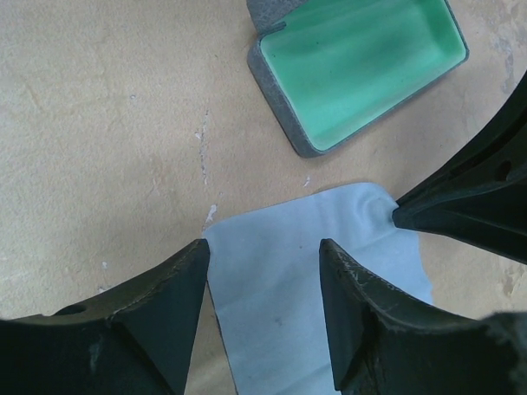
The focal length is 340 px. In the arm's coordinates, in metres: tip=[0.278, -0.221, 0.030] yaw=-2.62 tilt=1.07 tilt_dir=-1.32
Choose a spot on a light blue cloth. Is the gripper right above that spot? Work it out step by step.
Light blue cloth: pixel (264, 271)
Where the gripper would land: (248, 246)
Error right in the picture ≈ 0.009 m
Error up in the picture ≈ -0.012 m
Picture right, in the arm's axes = (cos(yaw), sin(yaw)) = (cos(-2.62), sin(-2.62)) = (-0.867, -0.498)
Picture up, in the arm's axes = (-sin(yaw), cos(yaw)) = (0.498, -0.867)
Move = error right × picture right + error up × picture up = 0.009 × (-0.867, -0.498) + (-0.012) × (0.498, -0.867) = (-0.014, 0.006) m
Target = tip + move = (0.278, -0.221) + (-0.014, 0.006) = (0.264, -0.215) m
Length of the move = √((-0.014)² + 0.006²) = 0.015 m
Lined up (within 0.02 m)? 0.015 < 0.02, so yes
